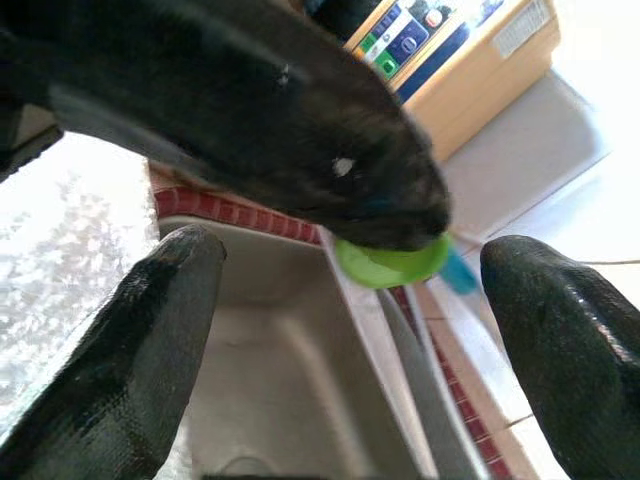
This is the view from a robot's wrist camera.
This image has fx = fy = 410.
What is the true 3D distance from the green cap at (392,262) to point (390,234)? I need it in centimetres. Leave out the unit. 2.1
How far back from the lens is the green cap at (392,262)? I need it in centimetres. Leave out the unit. 11.5
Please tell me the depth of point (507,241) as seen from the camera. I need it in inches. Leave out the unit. 3.7
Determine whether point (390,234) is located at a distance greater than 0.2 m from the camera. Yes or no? No
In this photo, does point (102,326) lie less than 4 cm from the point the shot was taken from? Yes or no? No
